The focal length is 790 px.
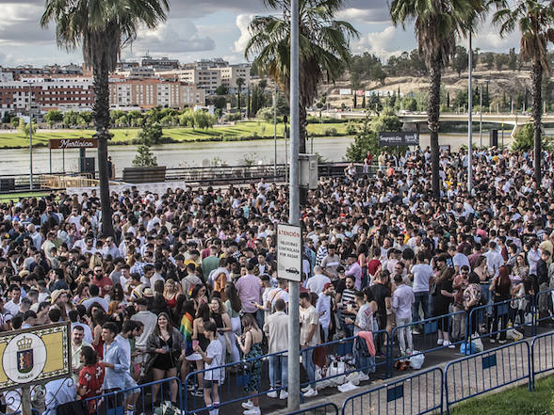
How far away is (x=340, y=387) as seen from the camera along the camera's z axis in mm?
12527

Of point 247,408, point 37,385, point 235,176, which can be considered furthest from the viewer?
point 235,176

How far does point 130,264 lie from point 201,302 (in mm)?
5258

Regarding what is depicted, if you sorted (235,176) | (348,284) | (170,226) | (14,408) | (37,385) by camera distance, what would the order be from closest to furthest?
(37,385)
(14,408)
(348,284)
(170,226)
(235,176)

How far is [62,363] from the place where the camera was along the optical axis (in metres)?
5.92

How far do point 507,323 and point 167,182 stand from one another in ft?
117

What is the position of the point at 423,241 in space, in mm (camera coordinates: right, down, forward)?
(3241, 729, 17640)

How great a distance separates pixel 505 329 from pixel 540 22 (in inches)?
794

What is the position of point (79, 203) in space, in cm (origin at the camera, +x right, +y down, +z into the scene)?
(-701, -16, 2817)

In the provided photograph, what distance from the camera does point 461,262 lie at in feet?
51.0

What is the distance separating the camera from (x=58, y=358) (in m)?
5.91

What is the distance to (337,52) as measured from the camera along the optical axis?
83.0 feet

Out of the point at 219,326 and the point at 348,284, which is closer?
the point at 219,326

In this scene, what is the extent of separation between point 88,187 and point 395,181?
17548 mm

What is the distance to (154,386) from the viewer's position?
11.0 m

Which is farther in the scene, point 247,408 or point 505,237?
point 505,237

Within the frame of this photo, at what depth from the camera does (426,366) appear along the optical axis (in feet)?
44.3

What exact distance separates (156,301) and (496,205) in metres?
15.8

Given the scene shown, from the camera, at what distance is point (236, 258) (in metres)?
16.1

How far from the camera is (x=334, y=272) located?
15900mm

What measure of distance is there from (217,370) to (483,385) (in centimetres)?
406

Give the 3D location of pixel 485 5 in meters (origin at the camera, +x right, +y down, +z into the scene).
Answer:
(7.86, -7.62, 29.16)

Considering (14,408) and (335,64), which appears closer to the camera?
(14,408)
